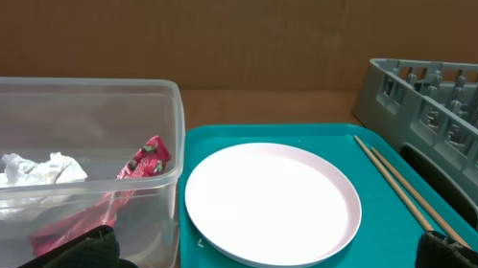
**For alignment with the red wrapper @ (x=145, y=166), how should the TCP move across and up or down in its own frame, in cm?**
Left: 11.5 cm and down: 8.3 cm

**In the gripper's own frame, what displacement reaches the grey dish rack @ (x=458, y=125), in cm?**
Right: 22.6 cm, down: 8.3 cm and forward: 26.6 cm

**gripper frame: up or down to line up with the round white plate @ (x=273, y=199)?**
Down

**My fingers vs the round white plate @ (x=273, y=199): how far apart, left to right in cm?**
Right: 0.5 cm

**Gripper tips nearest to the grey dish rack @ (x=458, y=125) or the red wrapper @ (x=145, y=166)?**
The red wrapper

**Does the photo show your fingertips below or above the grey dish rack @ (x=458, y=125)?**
Below

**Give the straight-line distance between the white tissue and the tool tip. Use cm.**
Approx. 29.3 cm

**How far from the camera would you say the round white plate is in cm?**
Approx. 34.7 cm

